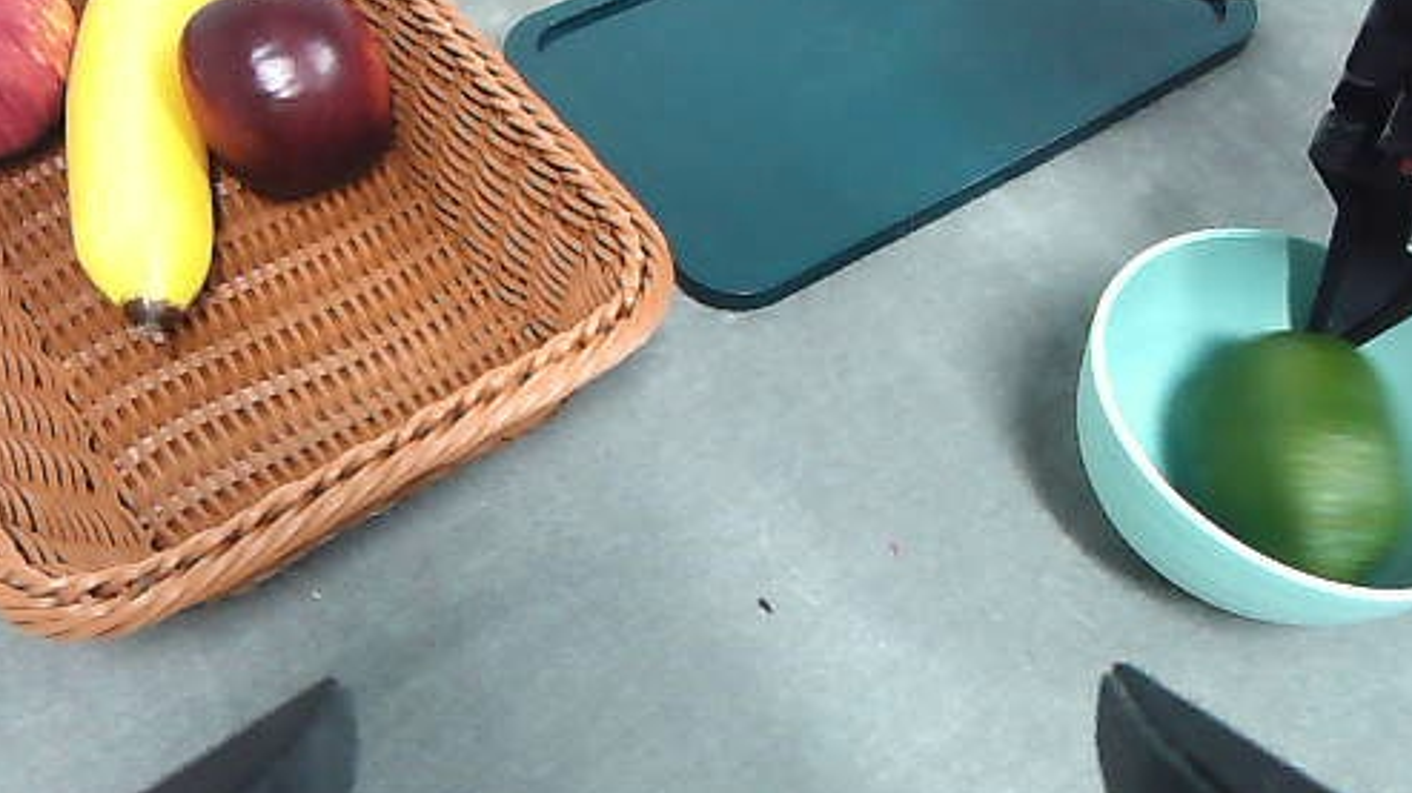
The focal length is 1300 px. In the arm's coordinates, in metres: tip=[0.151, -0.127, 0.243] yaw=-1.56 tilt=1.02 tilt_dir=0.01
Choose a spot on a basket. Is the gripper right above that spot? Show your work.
Basket: pixel (284, 399)
Where the gripper would land: below the picture
Error right in the picture: about -0.140 m
Error up in the picture: about 0.194 m
Picture right, in the arm's axes = (cos(yaw), sin(yaw)) = (cos(-1.56), sin(-1.56)) = (0.011, -1.000)
Picture up, in the arm's axes = (-sin(yaw), cos(yaw)) = (1.000, 0.011)
Move = error right * picture right + error up * picture up = -0.140 * (0.011, -1.000) + 0.194 * (1.000, 0.011) = (0.192, 0.142) m
New position = tip + move = (0.151, -0.127) + (0.192, 0.142) = (0.343, 0.015) m
Distance to move = sqrt(0.192^2 + 0.142^2) = 0.239 m
Lined up (within 0.02 m)? 0.239 >= 0.02, so no
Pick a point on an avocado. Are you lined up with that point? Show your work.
Avocado: pixel (1304, 453)
Where the gripper would land: below the picture
Error right in the picture: about 0.152 m
Error up in the picture: about 0.151 m
Picture right, in the arm's axes = (cos(yaw), sin(yaw)) = (cos(-1.56), sin(-1.56)) = (0.011, -1.000)
Picture up, in the arm's axes = (-sin(yaw), cos(yaw)) = (1.000, 0.011)
Move = error right * picture right + error up * picture up = 0.152 * (0.011, -1.000) + 0.151 * (1.000, 0.011) = (0.153, -0.150) m
New position = tip + move = (0.151, -0.127) + (0.153, -0.150) = (0.304, -0.277) m
Distance to move = sqrt(0.153^2 + (-0.150)^2) = 0.214 m
Lined up (within 0.02 m)? 0.214 >= 0.02, so no
